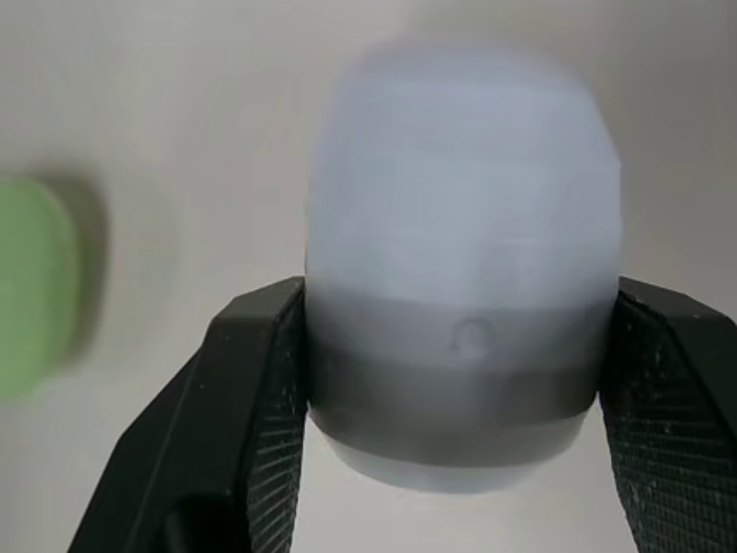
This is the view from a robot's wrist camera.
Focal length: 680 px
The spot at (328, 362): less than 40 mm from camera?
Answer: Nope.
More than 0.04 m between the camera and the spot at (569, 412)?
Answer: Yep.
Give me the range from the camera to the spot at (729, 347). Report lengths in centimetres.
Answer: 7.1 cm.
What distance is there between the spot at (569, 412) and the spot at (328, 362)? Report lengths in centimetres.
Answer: 3.1 cm.
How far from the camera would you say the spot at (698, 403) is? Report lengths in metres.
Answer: 0.066 m.
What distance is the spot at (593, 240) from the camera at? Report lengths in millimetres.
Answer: 83 mm.
